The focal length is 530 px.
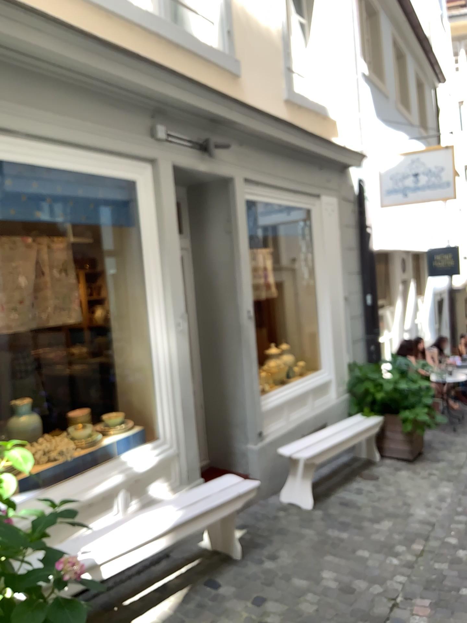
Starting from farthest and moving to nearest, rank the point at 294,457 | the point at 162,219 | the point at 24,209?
the point at 294,457, the point at 162,219, the point at 24,209

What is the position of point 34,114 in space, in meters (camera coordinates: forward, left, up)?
(2.76, 1.05, 1.02)

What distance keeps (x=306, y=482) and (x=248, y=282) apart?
1710mm

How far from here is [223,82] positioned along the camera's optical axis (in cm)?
410

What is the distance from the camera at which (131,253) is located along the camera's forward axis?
3.72m

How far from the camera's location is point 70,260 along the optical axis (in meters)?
3.52

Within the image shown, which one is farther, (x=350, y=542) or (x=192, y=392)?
(x=192, y=392)

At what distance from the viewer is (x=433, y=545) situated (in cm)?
366

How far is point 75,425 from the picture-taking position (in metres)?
3.49

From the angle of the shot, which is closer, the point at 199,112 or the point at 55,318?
the point at 55,318

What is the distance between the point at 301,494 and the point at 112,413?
1684 mm

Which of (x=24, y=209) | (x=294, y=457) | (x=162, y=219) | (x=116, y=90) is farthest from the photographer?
(x=294, y=457)

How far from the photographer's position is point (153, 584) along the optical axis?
301 cm

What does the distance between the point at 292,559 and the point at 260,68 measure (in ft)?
13.2

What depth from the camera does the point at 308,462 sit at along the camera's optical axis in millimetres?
4453

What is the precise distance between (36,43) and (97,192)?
0.96 m

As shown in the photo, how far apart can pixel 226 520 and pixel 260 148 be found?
3111 millimetres

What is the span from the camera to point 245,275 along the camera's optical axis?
14.5ft

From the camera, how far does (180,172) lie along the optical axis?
392 centimetres

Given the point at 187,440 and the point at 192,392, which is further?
the point at 192,392

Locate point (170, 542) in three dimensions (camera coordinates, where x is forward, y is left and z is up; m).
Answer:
(2.84, 0.34, -1.25)

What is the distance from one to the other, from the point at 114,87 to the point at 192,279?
6.18 feet

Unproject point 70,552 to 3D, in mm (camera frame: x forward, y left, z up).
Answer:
(2268, 702, -1040)
